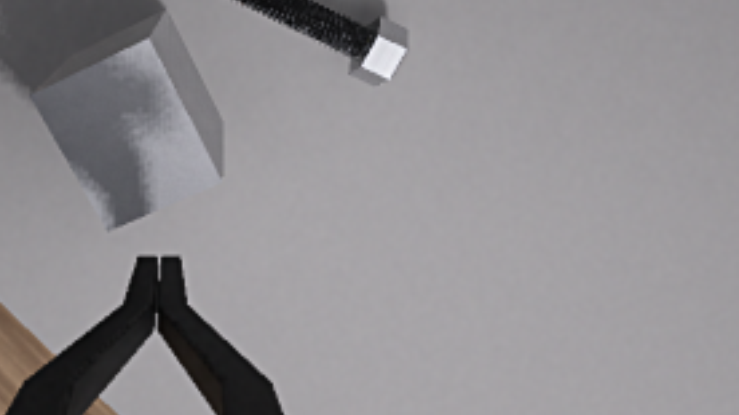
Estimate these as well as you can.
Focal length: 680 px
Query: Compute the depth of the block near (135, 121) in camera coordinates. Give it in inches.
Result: 5.8 in
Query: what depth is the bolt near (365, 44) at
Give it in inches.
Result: 7.3 in
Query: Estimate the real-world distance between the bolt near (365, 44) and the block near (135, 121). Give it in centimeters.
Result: 6.8 cm
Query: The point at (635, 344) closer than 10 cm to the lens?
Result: no
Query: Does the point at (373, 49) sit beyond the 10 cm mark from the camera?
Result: yes
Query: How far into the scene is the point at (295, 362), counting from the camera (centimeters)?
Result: 23.8 cm
